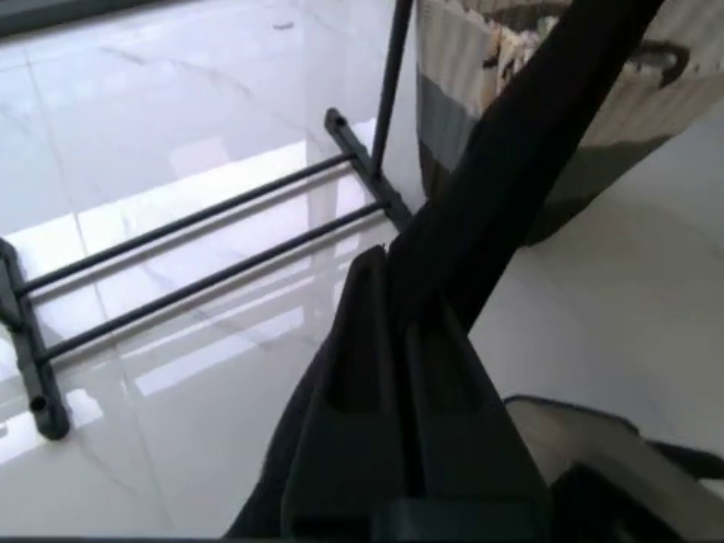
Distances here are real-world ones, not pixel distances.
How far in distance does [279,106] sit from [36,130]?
53.1 centimetres

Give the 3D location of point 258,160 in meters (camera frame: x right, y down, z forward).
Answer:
(-0.223, -0.240, 1.056)

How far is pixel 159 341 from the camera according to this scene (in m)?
0.839

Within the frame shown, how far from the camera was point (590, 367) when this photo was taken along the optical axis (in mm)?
907

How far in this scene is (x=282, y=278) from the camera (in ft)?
3.034

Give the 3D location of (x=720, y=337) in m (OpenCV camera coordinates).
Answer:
(0.691, 0.127, 0.965)

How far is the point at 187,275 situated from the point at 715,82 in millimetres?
874

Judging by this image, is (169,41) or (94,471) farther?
(169,41)

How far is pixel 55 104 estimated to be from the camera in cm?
107.1

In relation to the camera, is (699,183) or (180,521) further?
(699,183)

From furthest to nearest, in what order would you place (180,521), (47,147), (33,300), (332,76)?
1. (332,76)
2. (47,147)
3. (33,300)
4. (180,521)

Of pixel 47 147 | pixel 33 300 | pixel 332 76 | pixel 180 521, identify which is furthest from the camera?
pixel 332 76

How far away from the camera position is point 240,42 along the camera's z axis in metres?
1.227

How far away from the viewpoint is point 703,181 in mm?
1158

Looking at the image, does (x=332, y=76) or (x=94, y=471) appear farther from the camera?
(x=332, y=76)

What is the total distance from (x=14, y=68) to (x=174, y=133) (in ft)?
1.432

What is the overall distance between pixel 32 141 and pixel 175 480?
78.4 cm

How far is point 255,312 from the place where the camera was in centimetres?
88.4

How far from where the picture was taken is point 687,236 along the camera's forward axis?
1.076 m

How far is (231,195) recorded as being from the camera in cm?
100.6

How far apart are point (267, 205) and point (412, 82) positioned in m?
0.500

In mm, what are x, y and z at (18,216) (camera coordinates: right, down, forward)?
(-671, -108, 929)

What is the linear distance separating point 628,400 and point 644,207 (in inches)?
18.06
